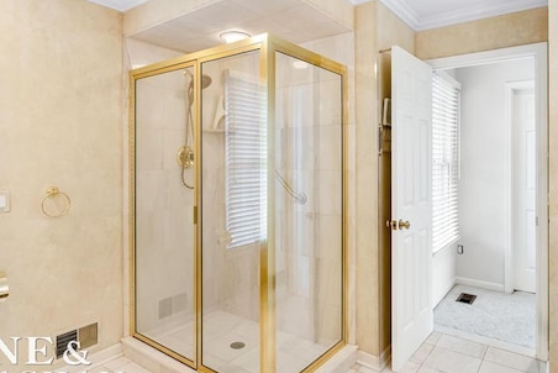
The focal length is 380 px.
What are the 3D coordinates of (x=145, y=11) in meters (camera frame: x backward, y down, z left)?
(-2.47, -1.15, 0.88)

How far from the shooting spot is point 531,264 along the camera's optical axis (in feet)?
12.8

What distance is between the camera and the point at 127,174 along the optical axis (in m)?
2.73

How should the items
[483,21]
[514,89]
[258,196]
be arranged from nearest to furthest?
[258,196] → [483,21] → [514,89]

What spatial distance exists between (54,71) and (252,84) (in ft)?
4.07

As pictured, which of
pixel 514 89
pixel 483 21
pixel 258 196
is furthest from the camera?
pixel 514 89

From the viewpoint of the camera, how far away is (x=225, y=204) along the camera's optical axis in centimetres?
231

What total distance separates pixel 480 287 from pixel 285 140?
311 centimetres

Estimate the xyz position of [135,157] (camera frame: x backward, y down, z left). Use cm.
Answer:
(-273, -21, 102)

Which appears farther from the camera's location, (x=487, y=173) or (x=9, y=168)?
(x=487, y=173)

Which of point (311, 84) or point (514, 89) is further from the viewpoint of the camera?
point (514, 89)

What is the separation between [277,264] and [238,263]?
278mm

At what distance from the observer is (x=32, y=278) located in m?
2.30

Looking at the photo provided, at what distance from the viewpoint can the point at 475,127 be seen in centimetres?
396

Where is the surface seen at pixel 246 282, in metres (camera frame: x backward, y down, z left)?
(-2.23, 0.54, 0.18)

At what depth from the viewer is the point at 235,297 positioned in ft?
7.59

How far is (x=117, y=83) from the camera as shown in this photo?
2652 millimetres

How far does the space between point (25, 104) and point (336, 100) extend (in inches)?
73.1

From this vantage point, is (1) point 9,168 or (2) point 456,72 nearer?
(1) point 9,168

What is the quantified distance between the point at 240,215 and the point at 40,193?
1185 mm

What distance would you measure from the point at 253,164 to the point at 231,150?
0.65 ft

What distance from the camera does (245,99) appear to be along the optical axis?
2.14 m

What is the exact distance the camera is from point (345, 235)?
2.59 meters
